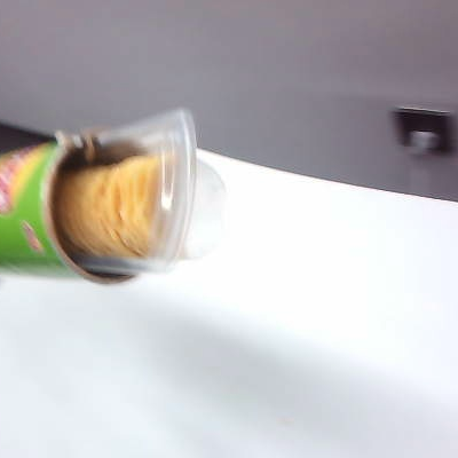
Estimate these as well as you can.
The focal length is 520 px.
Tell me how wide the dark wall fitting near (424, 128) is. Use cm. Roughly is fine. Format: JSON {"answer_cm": 10}
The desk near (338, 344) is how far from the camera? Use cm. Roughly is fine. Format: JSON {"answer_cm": 39}
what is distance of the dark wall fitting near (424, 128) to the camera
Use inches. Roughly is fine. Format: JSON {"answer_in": 34}
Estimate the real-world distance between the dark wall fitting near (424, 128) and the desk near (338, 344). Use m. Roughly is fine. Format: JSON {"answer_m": 0.63}
